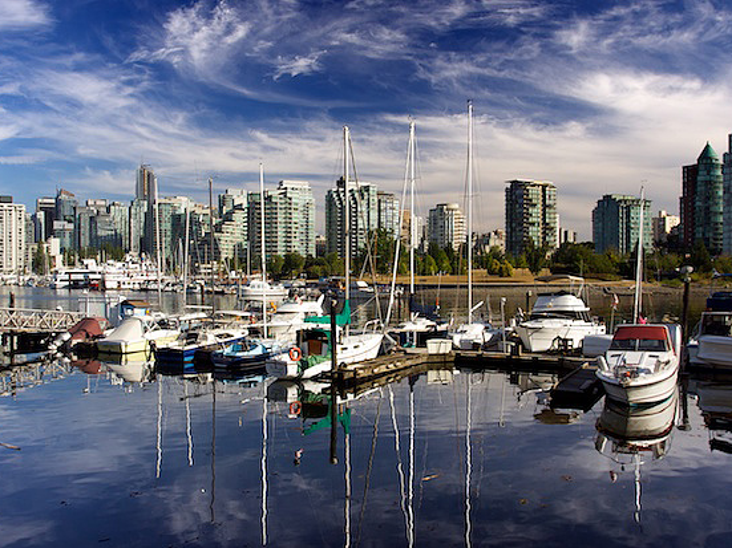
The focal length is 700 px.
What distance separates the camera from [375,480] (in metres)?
17.9

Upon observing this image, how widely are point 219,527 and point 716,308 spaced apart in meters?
31.6

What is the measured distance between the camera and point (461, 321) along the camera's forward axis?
61.1 meters

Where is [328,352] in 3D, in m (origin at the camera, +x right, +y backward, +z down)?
(-1.90, -35.34, 3.97)

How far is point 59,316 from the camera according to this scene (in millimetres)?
54908

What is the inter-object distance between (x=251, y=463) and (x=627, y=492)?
31.2 feet

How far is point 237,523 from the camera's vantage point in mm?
14462

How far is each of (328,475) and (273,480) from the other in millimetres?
1532

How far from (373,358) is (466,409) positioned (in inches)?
418

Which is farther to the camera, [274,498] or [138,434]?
[138,434]

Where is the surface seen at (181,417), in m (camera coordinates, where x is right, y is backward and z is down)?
(-6.80, -25.31, 5.30)

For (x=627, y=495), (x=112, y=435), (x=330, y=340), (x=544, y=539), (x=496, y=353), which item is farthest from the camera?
(x=496, y=353)

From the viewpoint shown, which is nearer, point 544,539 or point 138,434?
point 544,539

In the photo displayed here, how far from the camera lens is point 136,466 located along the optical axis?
1875 centimetres

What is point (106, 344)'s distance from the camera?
44.7m

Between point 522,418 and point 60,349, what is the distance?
3329cm

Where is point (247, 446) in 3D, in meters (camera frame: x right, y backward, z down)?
(-3.60, -21.09, 5.27)

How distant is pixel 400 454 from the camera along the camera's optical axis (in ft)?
67.8

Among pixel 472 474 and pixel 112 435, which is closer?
pixel 472 474

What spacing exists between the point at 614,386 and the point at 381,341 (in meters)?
17.2

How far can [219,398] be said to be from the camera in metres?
29.5

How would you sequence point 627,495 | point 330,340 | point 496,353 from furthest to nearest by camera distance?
point 496,353 > point 330,340 > point 627,495

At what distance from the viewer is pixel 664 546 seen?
13952 millimetres
